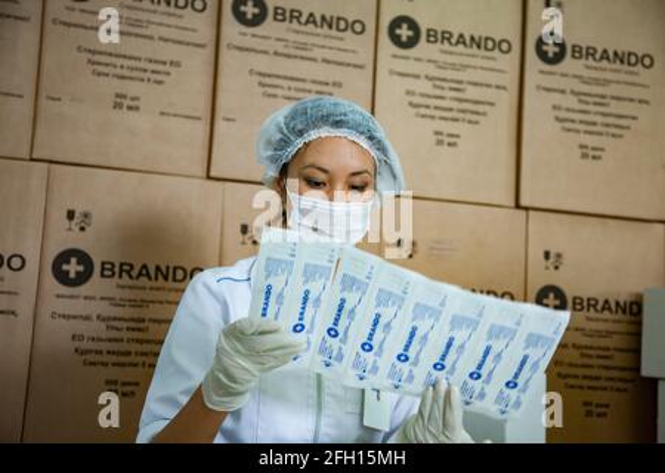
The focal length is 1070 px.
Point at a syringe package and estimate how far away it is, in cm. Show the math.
Pixel: (402, 324)
Edges: (254, 280), (544, 368)
Apparent span = sqrt((544 - 254)^2 + (368 - 280)^2) = 303 px
True span ≈ 47.7 cm
Depth = focal length * true span / apparent span = 1070 * 47.7 / 303 = 168.4 cm
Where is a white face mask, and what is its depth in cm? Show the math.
Pixel: (328, 219)
Edges: (288, 215), (368, 223)
Apparent span = sqrt((368 - 288)^2 + (223 - 215)^2) = 80 px
True span ≈ 14.2 cm
Depth = focal length * true span / apparent span = 1070 * 14.2 / 80 = 189.9 cm
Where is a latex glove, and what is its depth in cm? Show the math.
Pixel: (246, 359)
Edges: (204, 401), (281, 325)
Apparent span = sqrt((281 - 204)^2 + (401 - 325)^2) = 108 px
True span ≈ 16.5 cm
Depth = focal length * true span / apparent span = 1070 * 16.5 / 108 = 163.5 cm
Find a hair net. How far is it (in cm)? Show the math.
Pixel: (325, 124)
Edges: (260, 127), (392, 147)
Apparent span = sqrt((392 - 260)^2 + (147 - 127)^2) = 134 px
True span ≈ 24.1 cm
Depth = focal length * true span / apparent span = 1070 * 24.1 / 134 = 192.4 cm
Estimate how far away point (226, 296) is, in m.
1.802
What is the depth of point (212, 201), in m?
2.098
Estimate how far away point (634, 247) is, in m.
2.373
